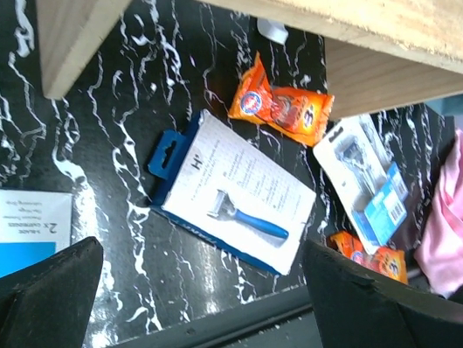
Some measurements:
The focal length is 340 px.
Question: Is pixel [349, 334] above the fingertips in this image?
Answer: No.

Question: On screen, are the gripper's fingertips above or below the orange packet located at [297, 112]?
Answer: In the image, the gripper's fingertips are below the orange packet located at [297, 112].

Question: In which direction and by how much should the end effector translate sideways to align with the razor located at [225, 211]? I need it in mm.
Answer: I'd say 20 millimeters right.

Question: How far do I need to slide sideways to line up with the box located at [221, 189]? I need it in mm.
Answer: It comes to 15 millimeters right.

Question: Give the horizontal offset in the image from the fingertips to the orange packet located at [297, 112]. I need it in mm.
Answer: Looks like 112 millimeters right.

